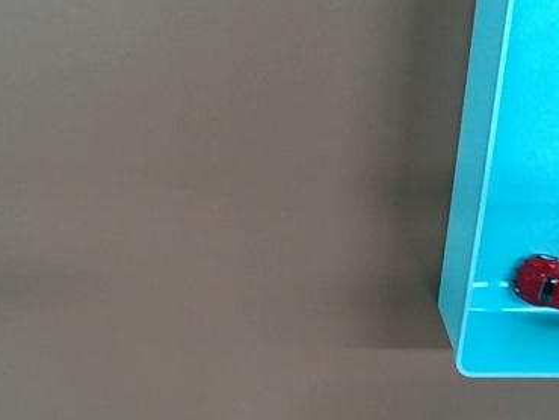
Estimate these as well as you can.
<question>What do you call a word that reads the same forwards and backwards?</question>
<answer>It is called a palindrome.</answer>
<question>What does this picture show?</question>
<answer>It shows a bright blue open container with a shiny red object inside, on an otherwise bare brownish-grey surface.</answer>
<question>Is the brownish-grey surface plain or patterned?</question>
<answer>Plain, with soft shadows</answer>
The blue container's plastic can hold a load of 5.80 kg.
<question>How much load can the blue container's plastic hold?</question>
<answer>It can hold 5.80 kg.</answer>
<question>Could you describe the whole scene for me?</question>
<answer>A bright blue open container sits at the right edge of a plain brownish-grey surface, partly cut off by the frame. Inside it is a small, shiny red object with dark parts, also only partly in view. The rest of the surface is empty apart from some soft shadows.</answer>
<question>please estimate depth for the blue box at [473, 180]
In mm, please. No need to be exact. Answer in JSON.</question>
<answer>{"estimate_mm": 441}</answer>
